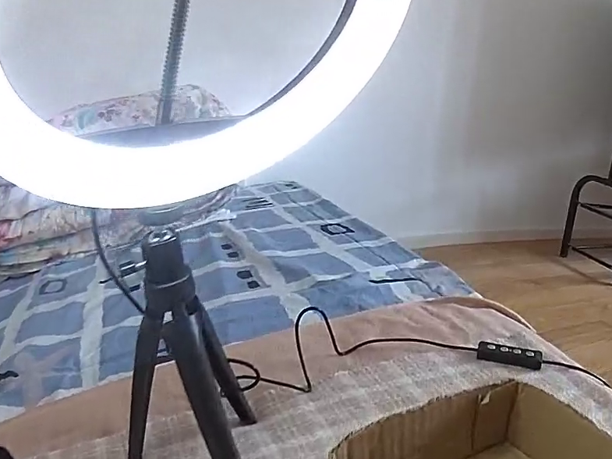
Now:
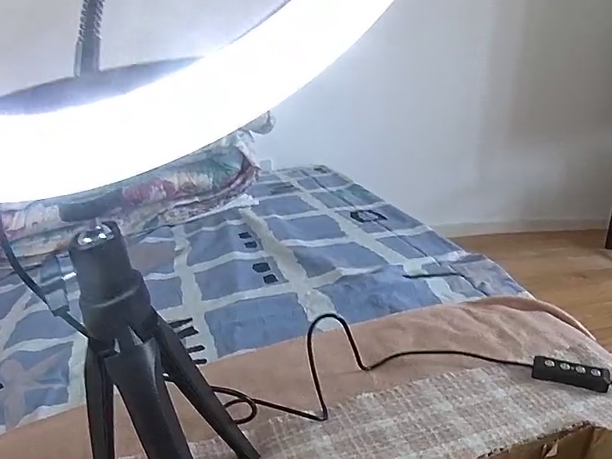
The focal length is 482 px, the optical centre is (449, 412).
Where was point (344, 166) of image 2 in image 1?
[312, 182]
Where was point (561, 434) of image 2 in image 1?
[492, 387]
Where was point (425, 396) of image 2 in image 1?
[389, 373]
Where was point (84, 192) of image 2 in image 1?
[159, 206]
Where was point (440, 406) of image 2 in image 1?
[401, 380]
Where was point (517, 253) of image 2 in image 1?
[474, 262]
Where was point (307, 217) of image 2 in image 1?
[282, 230]
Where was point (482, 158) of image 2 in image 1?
[442, 172]
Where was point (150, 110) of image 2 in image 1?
[211, 154]
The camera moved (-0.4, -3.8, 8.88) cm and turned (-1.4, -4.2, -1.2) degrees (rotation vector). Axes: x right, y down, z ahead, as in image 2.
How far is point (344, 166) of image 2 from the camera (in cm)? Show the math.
In image 1: (312, 182)
Lens distortion: too large to triangulate
Depth ≈ 136.0 cm
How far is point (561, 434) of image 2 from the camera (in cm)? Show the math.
In image 1: (492, 387)
Lens distortion: small
Corrected for the turn = (492, 387) rotated by (1.4, 4.2, 1.2) degrees = (529, 376)
Parallax in y = 376 − 434 = -58 px
Pixels from centre = 376 − 412 = -36 px
Depth = (focal length × move down − pixels from centre × move ahead) ÷ parallax = (482 × (-3.8) − (-36) × 8.88) ÷ (-58) = (-1831.6 − (-319.68)) ÷ (-58) = -1511.92 ÷ (-58) = 26.1 cm
